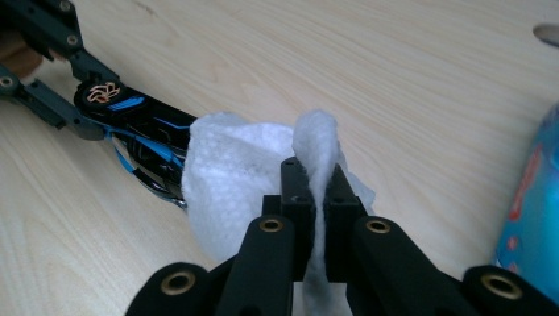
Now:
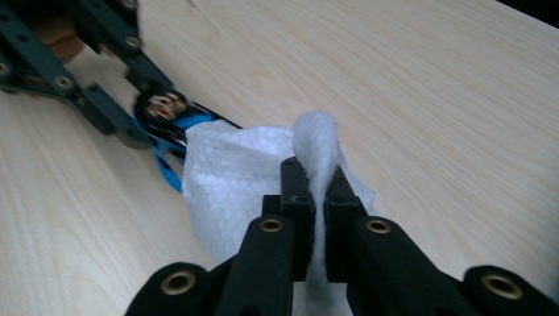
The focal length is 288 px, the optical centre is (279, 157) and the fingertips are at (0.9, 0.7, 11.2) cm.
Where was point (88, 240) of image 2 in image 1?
[60, 231]
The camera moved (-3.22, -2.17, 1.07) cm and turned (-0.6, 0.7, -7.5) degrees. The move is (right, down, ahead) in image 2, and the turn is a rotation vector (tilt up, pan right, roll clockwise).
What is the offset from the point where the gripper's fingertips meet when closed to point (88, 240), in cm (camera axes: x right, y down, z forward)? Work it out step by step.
In image 1: (60, 231)
Lens distortion: small
Corrected for the turn = (60, 231) rotated by (0.6, -0.7, 7.5) degrees = (47, 199)
Parallax in x = 47 - 88 = -41 px
Pixels from centre = 47 - 279 = -232 px
Depth = (focal length · move right - pixels from centre · move ahead) / parallax = (288 · (-3.22) - (-232) · 1.07) / (-41) = (-927.36 - (-248.24)) / (-41) = -679.12 / (-41) = 16.6 cm
Right of the camera = (x - centre x) · depth / focal length = (88 - 279) · 16.6 / 288 = -11.0 cm
Down from the camera = (y - centre y) · depth / focal length = (240 - 157) · 16.6 / 288 = 4.8 cm
From the fingertips = (right, down, depth) - fingertips = (-11.0, 4.8, 16.6) - (0.9, 0.7, 11.2) = (-11.9, 4.1, 5.4) cm
Between the fingers? no
